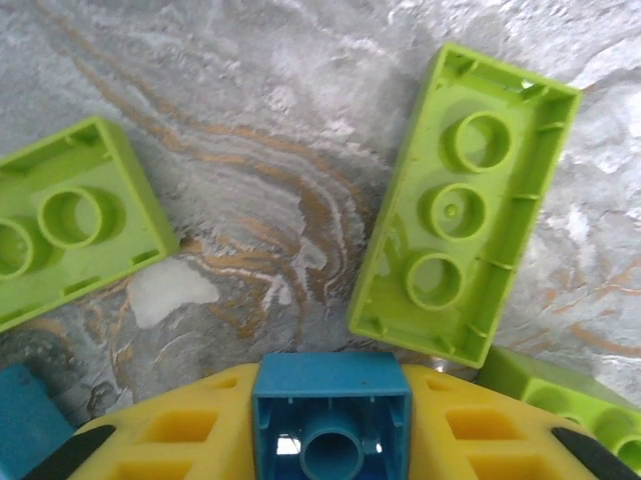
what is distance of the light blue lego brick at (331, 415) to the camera 79 mm
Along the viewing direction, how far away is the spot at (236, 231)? 96 mm
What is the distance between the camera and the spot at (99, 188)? 85 mm
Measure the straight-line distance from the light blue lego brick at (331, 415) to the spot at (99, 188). 69 mm
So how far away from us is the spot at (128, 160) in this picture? 82 mm
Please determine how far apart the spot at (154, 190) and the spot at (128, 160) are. 12 mm
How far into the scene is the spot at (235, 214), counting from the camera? 95 mm
